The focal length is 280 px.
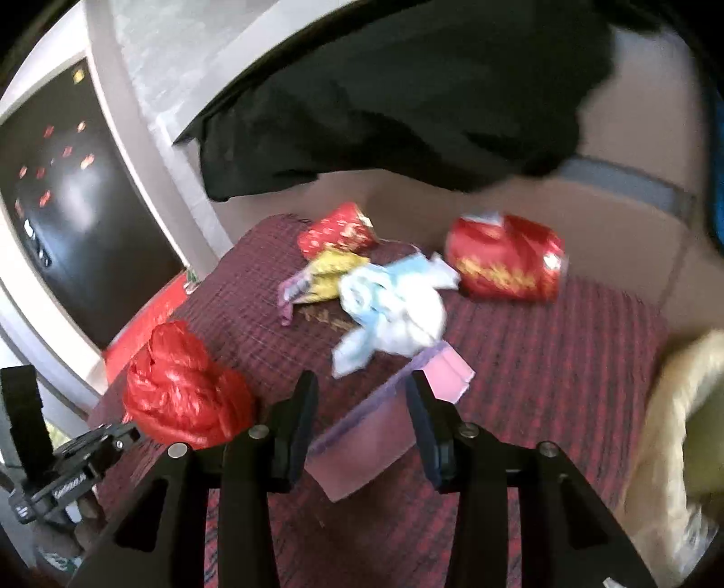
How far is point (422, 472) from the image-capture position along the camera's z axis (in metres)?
0.150

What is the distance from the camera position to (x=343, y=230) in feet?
0.976

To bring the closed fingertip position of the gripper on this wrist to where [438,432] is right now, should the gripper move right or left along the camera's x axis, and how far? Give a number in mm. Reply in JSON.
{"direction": "right", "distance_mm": 23}

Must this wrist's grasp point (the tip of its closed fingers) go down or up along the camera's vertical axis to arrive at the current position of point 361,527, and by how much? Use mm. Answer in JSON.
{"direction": "down", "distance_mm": 101}

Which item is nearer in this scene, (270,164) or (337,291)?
(337,291)

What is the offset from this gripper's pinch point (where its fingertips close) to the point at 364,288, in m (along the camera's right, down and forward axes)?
(0.002, -0.050, 0.091)

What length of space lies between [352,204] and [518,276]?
0.191m

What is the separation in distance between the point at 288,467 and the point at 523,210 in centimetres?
25.9

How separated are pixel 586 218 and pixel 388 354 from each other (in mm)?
214

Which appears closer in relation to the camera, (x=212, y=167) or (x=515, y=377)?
(x=515, y=377)

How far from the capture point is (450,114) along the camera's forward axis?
155mm

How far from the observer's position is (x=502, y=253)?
0.678 feet

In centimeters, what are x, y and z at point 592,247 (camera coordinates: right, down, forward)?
(21.0, -5.4, 18.3)

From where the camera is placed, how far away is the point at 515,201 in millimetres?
212

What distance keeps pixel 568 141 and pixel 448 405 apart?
0.192 m

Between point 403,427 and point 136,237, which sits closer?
point 403,427

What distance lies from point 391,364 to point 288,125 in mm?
305

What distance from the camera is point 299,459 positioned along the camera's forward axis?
7.7 cm

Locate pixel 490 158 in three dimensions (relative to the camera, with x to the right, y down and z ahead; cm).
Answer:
(9.3, -10.6, 16.3)

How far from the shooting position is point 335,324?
268 millimetres

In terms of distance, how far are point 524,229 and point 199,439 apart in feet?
0.943

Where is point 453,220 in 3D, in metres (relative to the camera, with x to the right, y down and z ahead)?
(0.098, -0.091, 0.273)

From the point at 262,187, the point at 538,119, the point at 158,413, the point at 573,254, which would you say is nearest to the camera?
the point at 538,119

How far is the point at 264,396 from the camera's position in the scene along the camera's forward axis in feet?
0.744

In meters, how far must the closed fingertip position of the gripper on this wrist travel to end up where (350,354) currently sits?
0.095

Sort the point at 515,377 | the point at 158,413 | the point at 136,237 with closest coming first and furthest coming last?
the point at 158,413, the point at 515,377, the point at 136,237

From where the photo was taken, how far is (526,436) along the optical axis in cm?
14.3
